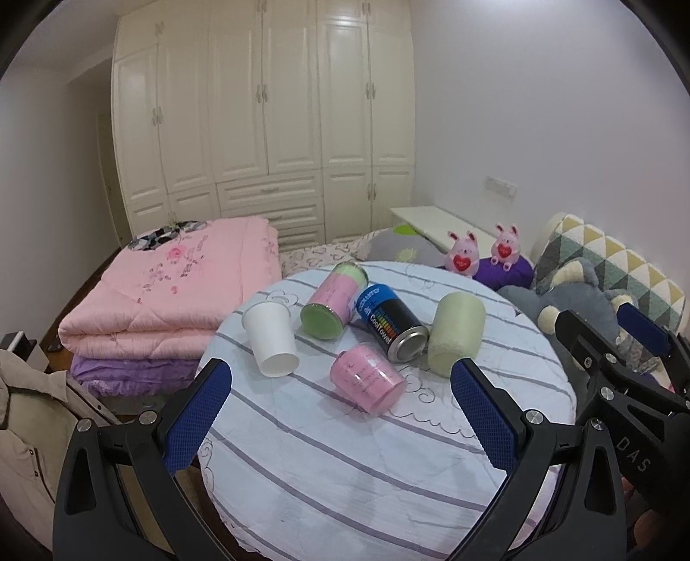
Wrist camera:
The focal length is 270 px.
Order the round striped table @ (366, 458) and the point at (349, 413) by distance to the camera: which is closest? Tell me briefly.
The closer one is the round striped table @ (366, 458).
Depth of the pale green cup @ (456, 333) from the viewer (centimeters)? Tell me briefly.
The pale green cup @ (456, 333) sits about 30.0 centimetres away.
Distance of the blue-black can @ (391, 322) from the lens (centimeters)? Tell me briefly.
Around 33.4 centimetres.
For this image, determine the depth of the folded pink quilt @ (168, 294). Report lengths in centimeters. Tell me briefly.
77.7 centimetres or so.
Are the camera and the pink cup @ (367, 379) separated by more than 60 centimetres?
Nope.
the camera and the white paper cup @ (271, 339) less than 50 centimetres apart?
Yep.
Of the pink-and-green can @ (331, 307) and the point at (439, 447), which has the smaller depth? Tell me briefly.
The closer one is the point at (439, 447).
